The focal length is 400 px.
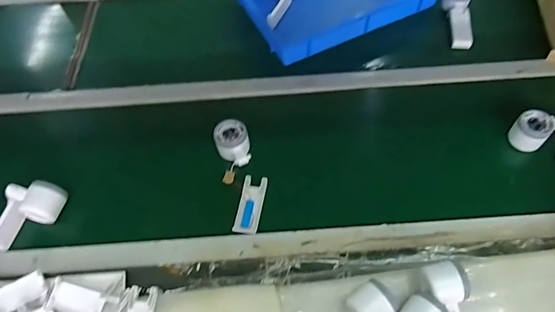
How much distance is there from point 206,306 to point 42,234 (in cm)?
33.9

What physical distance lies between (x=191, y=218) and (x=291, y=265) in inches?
11.01

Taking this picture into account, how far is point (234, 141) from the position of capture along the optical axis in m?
0.71

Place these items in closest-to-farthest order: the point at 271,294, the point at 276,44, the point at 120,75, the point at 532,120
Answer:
1. the point at 271,294
2. the point at 532,120
3. the point at 276,44
4. the point at 120,75

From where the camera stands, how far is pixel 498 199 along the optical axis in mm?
676

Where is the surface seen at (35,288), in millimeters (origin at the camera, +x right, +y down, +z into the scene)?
(-362, 201, 601)

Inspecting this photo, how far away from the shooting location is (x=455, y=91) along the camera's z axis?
0.77m

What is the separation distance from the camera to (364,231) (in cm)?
63.9

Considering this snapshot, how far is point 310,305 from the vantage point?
58.1cm

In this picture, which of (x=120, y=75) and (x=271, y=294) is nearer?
(x=271, y=294)

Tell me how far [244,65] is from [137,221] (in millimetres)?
478

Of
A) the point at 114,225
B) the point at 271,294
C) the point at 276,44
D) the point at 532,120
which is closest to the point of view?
the point at 271,294

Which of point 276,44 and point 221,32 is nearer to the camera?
point 276,44

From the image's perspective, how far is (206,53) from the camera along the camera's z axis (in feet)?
3.37

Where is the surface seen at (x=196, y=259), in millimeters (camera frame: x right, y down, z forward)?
(-130, 166, 631)

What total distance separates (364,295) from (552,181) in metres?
0.41

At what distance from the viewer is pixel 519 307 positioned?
0.57 meters

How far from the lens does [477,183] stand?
70.6 cm

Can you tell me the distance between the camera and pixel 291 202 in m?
0.87

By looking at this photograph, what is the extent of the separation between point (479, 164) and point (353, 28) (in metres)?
0.39

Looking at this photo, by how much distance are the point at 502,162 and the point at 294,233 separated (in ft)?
1.32

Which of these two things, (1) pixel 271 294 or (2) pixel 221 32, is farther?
(2) pixel 221 32

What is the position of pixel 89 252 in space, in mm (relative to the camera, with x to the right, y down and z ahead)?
(-303, 157, 646)
